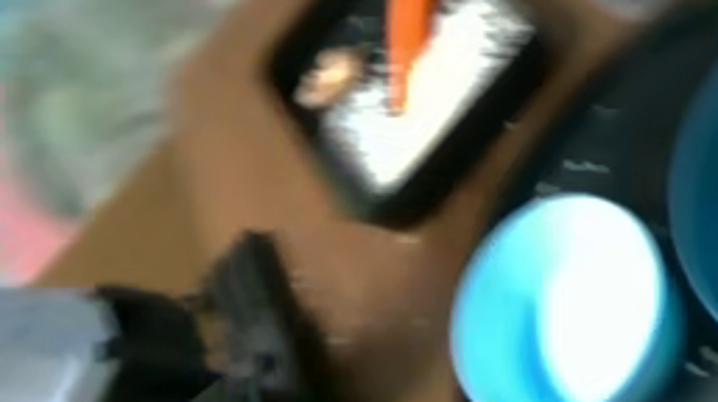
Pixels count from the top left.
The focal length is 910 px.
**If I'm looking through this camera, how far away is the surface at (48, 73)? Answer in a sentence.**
The depth at the surface at (48, 73) is 103.9 cm.

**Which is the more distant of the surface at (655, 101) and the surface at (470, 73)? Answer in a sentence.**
For the surface at (655, 101) versus the surface at (470, 73), the deeper object is the surface at (470, 73).

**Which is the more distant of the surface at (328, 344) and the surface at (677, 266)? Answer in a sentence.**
As for the surface at (328, 344) and the surface at (677, 266), the farther away is the surface at (328, 344).

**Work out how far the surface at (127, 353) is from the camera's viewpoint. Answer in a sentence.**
Measured from the camera, the surface at (127, 353) is 50.5 cm away.

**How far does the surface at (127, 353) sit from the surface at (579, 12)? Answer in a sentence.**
The direct distance between the surface at (579, 12) and the surface at (127, 353) works out to 34.7 cm.

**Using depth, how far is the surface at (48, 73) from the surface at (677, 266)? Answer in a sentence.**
A string stretched from the surface at (48, 73) to the surface at (677, 266) would measure 78.1 cm.

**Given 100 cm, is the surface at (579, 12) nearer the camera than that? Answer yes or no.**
Yes

